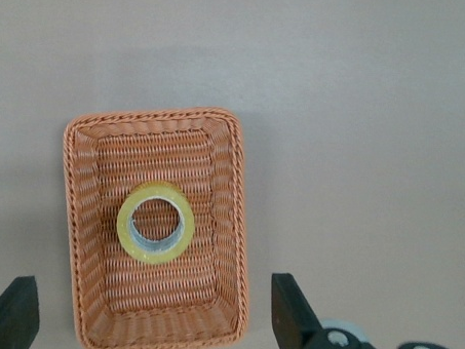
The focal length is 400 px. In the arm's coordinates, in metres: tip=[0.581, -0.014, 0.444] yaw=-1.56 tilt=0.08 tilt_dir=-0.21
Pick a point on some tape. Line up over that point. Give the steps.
Tape: pixel (143, 248)
Going straight down, the gripper lands at: (166, 165)
Error right in the picture ≈ -0.034 m
Error up in the picture ≈ -0.116 m
Picture right, in the arm's axes = (cos(yaw), sin(yaw)) = (cos(-1.56), sin(-1.56)) = (0.011, -1.000)
Picture up, in the arm's axes = (-sin(yaw), cos(yaw)) = (1.000, 0.011)
Move = error right × picture right + error up × picture up = -0.034 × (0.011, -1.000) + (-0.116) × (1.000, 0.011) = (-0.116, 0.033) m
New position = tip + move = (0.581, -0.014) + (-0.116, 0.033) = (0.465, 0.019) m
Distance to move = √((-0.116)² + 0.033²) = 0.121 m
Lined up before moving (within 0.02 m)? 0.121 ≥ 0.02, so no
